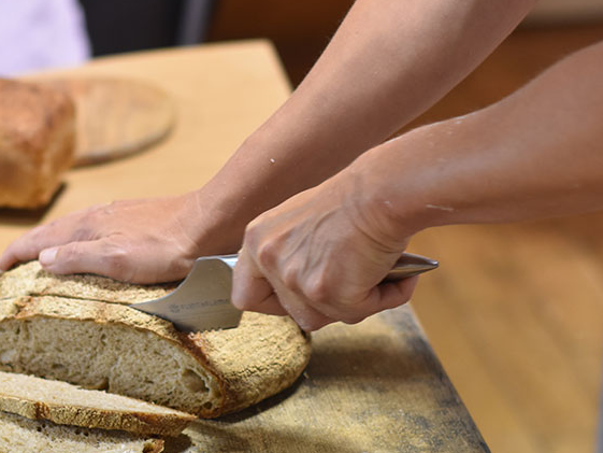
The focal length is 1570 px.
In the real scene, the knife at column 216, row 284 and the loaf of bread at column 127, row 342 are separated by 77 mm, point to point.
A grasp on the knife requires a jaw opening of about 47 mm.
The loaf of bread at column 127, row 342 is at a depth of 1082 mm.
